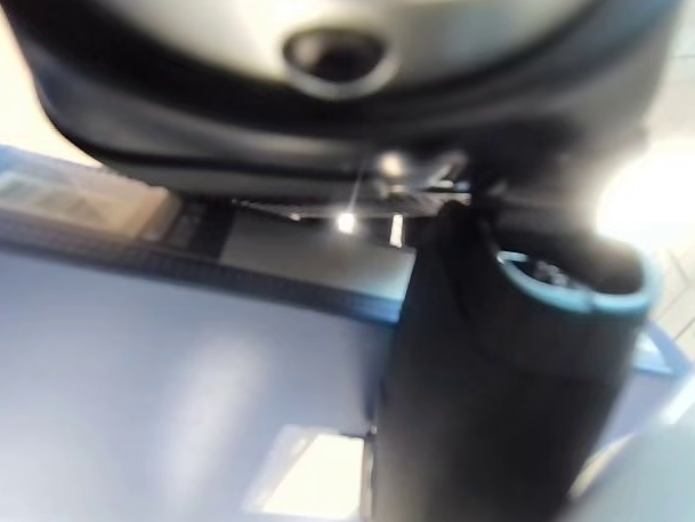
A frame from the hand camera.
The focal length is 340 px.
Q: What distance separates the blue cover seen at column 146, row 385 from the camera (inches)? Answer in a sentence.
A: The blue cover seen at column 146, row 385 lies at roughly 3.3 in from the camera.
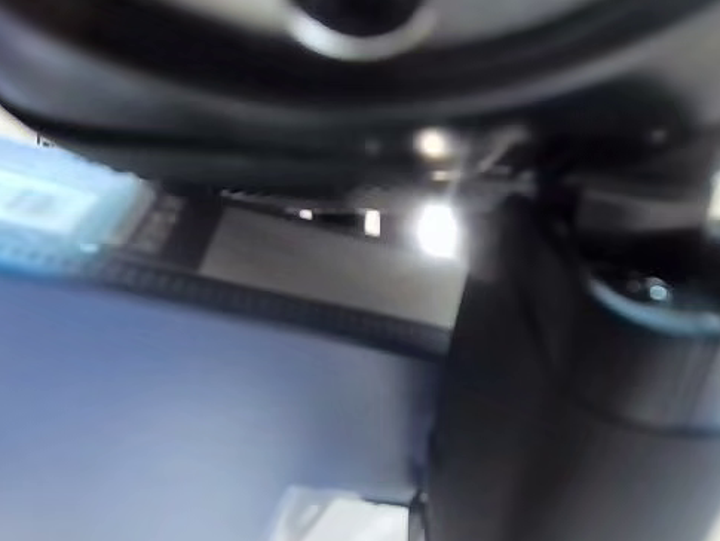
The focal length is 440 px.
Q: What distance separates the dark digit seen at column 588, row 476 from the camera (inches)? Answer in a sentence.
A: The dark digit seen at column 588, row 476 lies at roughly 2.0 in from the camera.
